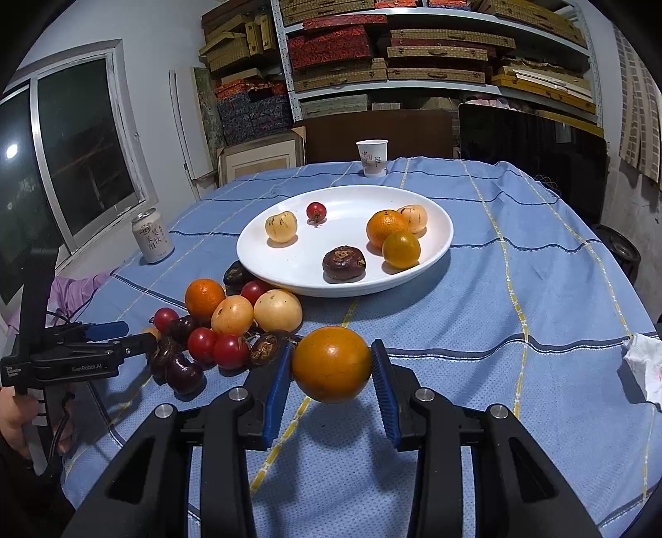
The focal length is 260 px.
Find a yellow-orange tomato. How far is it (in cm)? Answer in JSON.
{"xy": [401, 249], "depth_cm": 23.3}
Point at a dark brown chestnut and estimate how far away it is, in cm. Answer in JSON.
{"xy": [346, 262], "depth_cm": 23.8}
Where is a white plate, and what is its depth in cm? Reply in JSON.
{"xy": [293, 266], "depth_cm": 28.2}
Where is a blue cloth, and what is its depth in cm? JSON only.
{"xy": [336, 479], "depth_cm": 11.4}
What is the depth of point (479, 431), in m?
0.062
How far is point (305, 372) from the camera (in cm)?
10.8
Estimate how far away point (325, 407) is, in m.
0.156
